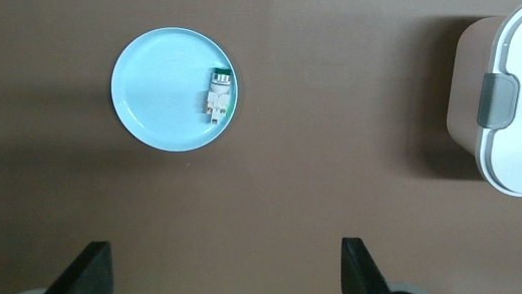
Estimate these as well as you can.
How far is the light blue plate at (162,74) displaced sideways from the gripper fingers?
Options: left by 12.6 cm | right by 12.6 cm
left by 12.6 cm
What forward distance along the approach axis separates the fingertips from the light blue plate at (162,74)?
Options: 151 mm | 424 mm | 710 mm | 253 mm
424 mm
